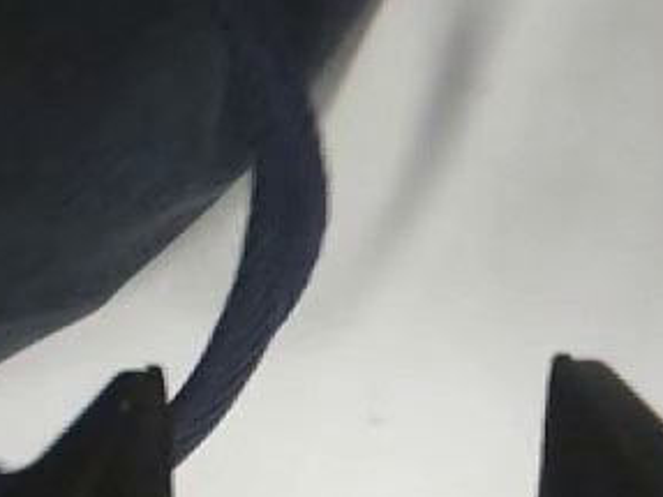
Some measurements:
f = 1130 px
[request] Can you tell how far the point at (x=433, y=470) is from the camera?
[reply] approx. 322 mm
[request] Please estimate how far the point at (x=433, y=470) lies from the point at (x=456, y=123).
[reply] approx. 99 mm
[request] how about the point at (x=456, y=123), is it farther than 800 mm from the camera
Reply YES or NO.
[reply] NO
